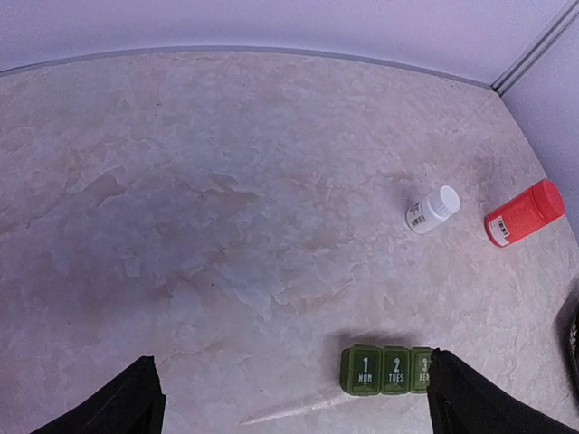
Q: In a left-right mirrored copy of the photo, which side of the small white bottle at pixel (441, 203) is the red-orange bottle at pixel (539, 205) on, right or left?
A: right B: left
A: B
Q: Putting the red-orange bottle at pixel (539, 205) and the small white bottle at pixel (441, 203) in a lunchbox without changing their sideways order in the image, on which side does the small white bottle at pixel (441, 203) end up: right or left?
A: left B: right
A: A
